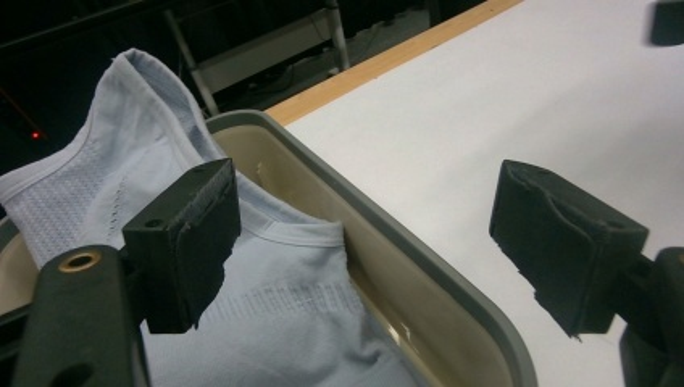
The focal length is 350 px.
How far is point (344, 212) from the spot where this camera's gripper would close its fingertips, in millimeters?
87

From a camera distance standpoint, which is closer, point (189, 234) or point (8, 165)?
point (189, 234)

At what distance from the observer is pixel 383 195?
0.30 meters

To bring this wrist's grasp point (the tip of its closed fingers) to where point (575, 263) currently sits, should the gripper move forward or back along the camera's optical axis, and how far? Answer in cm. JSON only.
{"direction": "back", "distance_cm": 3.8}

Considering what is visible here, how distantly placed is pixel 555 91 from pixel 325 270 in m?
0.33

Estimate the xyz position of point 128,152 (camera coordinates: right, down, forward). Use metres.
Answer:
(-0.144, -0.028, 0.235)

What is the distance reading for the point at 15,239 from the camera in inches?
8.86

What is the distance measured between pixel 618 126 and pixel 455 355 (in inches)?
11.05

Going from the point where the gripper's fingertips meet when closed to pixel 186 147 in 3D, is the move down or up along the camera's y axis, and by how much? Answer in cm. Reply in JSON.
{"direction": "up", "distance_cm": 3.0}

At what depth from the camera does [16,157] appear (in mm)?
1075

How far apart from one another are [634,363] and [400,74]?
44.3 cm

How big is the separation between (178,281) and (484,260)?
213 millimetres

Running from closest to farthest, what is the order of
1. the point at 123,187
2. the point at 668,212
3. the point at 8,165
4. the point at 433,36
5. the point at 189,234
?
1. the point at 189,234
2. the point at 123,187
3. the point at 668,212
4. the point at 433,36
5. the point at 8,165

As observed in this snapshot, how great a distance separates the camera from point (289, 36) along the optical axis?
174.0 centimetres

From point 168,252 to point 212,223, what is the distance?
0.02 meters

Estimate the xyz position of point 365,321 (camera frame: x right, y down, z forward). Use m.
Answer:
(0.013, 0.069, 0.188)

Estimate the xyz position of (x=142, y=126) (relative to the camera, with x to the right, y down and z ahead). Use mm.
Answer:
(-134, -45, 233)

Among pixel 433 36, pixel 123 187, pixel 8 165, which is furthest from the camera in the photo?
pixel 8 165

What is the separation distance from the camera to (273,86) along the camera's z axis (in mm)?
2079

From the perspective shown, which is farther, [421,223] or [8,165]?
[8,165]

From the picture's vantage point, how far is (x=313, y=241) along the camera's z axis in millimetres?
199

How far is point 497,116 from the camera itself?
353mm

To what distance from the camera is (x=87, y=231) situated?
0.20 metres

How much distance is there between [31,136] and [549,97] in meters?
1.91

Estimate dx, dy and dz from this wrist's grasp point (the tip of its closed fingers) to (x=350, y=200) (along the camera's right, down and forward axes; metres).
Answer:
(-0.005, 0.002, 0.072)

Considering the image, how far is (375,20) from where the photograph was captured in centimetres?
233.0

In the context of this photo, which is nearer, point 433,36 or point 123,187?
point 123,187
